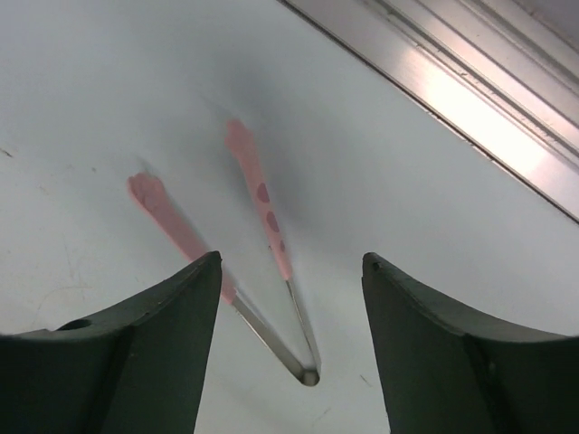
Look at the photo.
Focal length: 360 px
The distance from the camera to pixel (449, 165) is 20.4 cm.
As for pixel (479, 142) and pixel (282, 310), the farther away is pixel (282, 310).
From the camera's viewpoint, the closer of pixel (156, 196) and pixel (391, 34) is pixel (391, 34).
